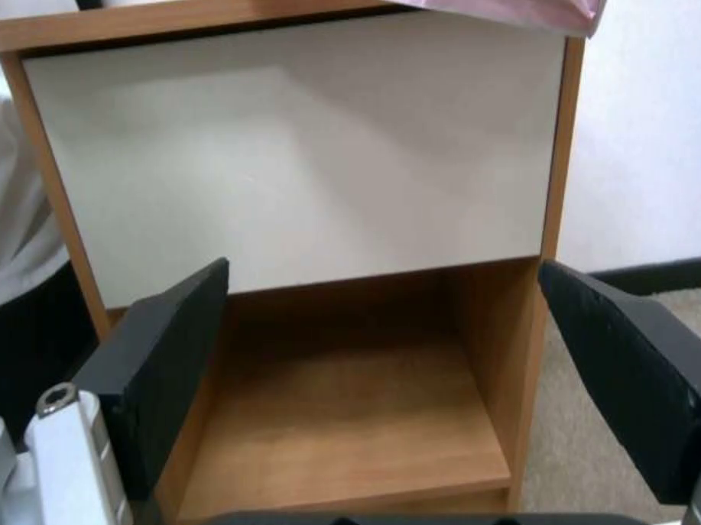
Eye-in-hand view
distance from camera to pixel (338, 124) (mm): 253
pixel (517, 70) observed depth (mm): 247
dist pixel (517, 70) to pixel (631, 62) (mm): 465
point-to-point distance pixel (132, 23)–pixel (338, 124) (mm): 130
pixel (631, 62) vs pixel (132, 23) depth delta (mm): 347
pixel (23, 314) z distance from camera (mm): 300
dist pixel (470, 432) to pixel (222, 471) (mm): 297
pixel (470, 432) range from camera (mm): 441
